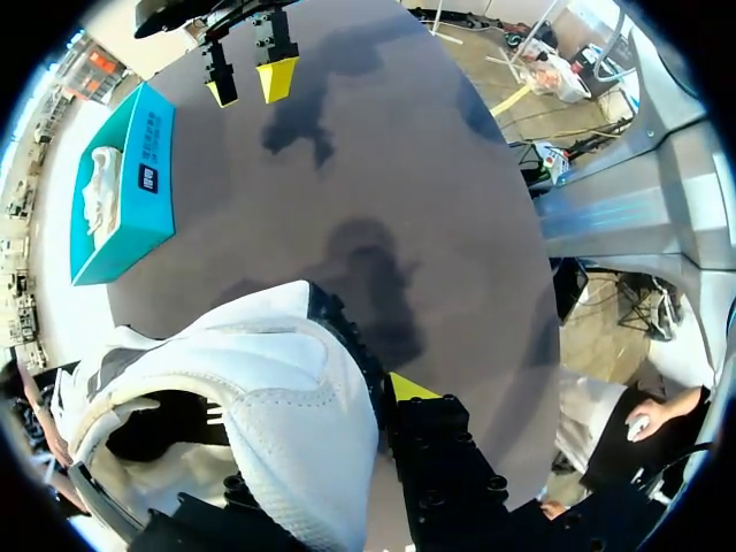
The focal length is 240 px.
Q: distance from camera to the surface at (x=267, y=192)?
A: 349 millimeters.
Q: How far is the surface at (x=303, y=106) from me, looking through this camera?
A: 342 millimeters.
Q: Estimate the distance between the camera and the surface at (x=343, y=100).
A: 342 millimeters.
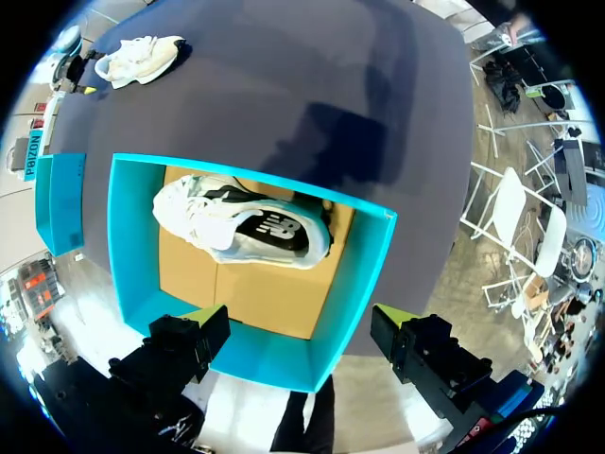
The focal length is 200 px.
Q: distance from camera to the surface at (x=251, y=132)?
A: 297 millimeters.
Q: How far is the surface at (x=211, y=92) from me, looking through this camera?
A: 277 millimeters.
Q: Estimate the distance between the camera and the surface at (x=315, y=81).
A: 274 millimeters.
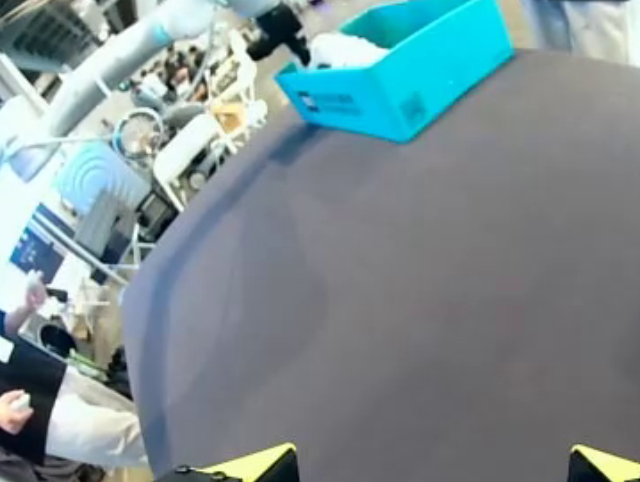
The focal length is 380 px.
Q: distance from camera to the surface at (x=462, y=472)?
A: 235 millimeters.
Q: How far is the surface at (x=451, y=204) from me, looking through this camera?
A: 419 millimeters.
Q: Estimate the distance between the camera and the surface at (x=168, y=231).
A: 993 millimeters.
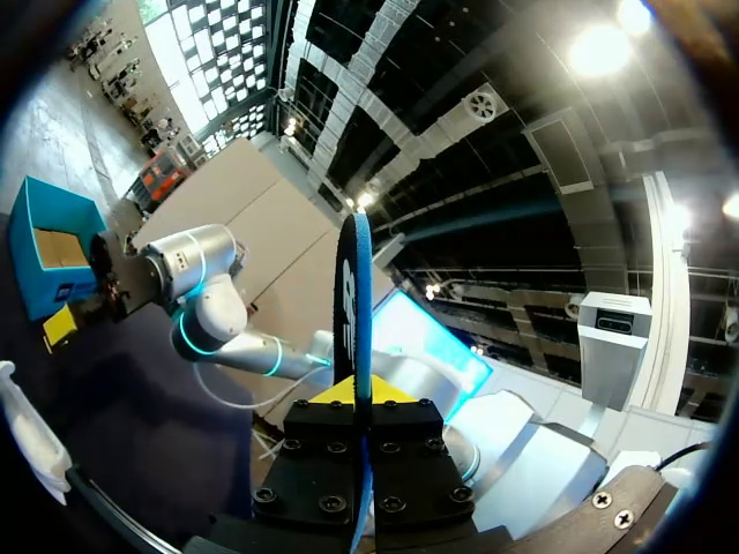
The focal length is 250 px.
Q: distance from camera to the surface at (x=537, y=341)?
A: 5922 millimeters.
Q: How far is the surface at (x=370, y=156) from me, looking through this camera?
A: 5964 millimeters.
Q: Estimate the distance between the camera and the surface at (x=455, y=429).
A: 382 millimeters.
